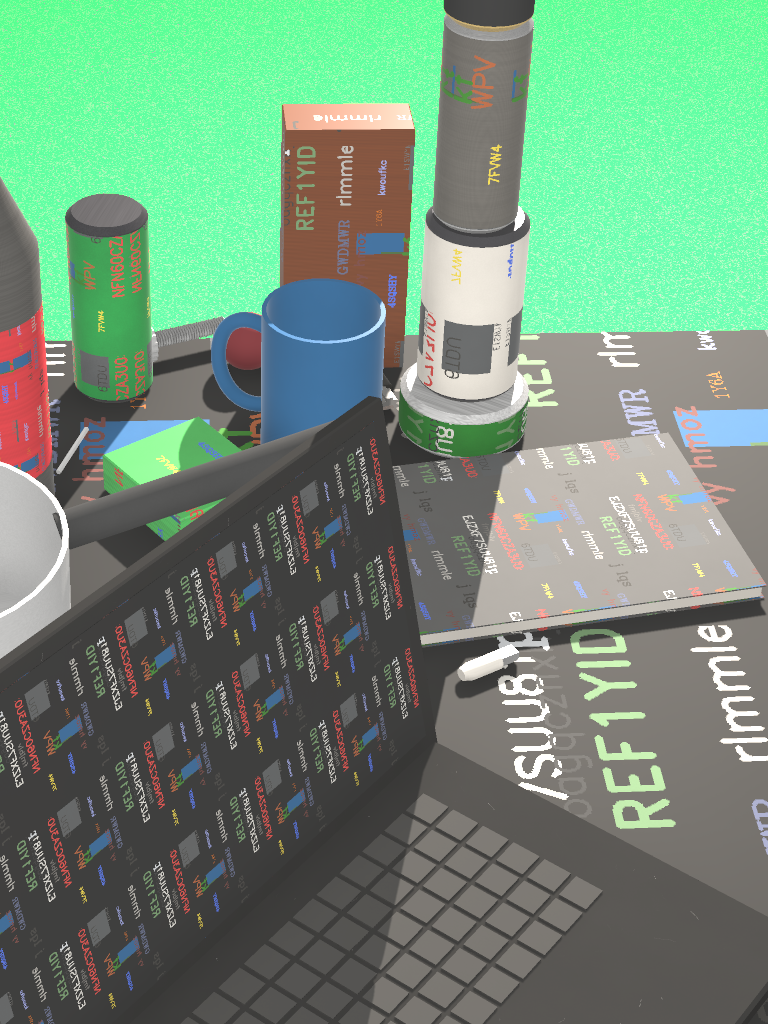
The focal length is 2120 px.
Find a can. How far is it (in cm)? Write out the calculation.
Pixel: (461, 420)
Endpoints: (399, 407), (526, 418)
Apparent size = sqrt((526 - 399)**2 + (418 - 407)**2) = 127 px
Real size ~ 8.4 cm
Depth = focal length * real size / apparent size = 2120 * 8.4 / 127 = 140.2 cm
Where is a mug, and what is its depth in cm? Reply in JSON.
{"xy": [307, 366], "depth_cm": 130.8}
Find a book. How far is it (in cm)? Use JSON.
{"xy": [564, 539], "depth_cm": 130.5}
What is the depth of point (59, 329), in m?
3.213
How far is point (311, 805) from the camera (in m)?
1.072
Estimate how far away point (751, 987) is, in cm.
102.3
